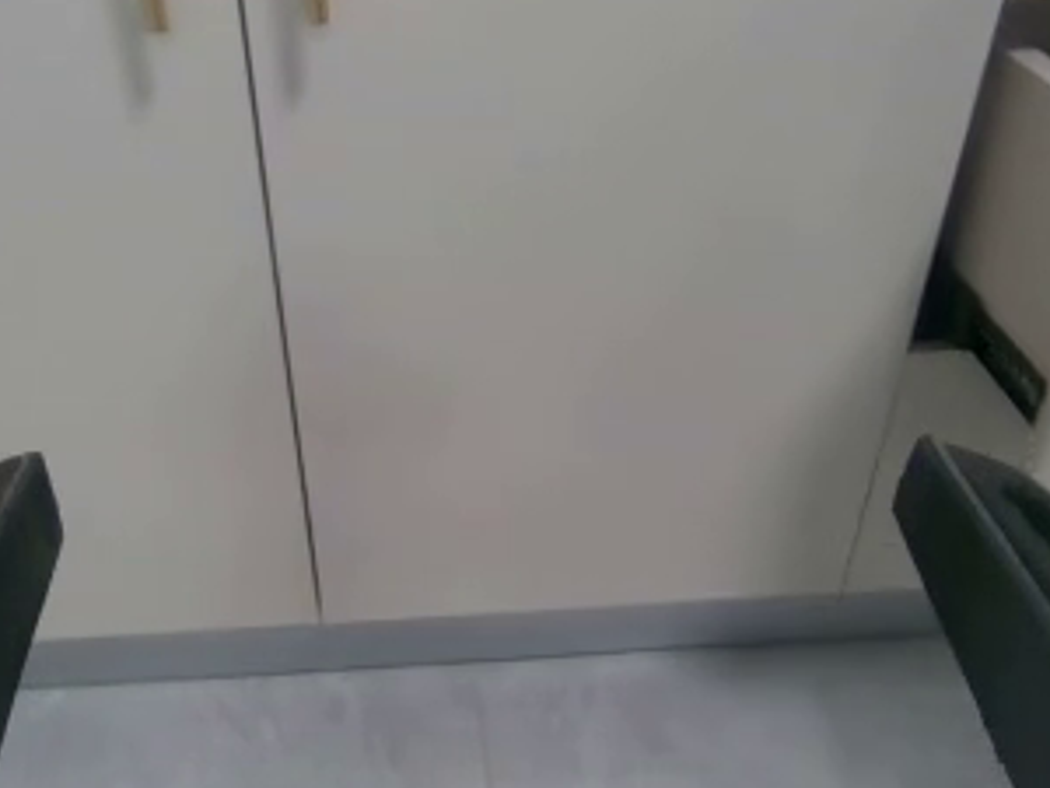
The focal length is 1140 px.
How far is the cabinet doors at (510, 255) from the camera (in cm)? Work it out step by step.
True size: about 40.7 cm
Endpoints: (278, 255), (929, 255)
Size in the image = 929 - 278 = 651 px
Distance = focal length * true size / size in the image = 1140 * 40.7 / 651 = 71.3 cm
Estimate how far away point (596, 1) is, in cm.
59.7
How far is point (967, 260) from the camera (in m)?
0.707
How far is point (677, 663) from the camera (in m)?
0.994
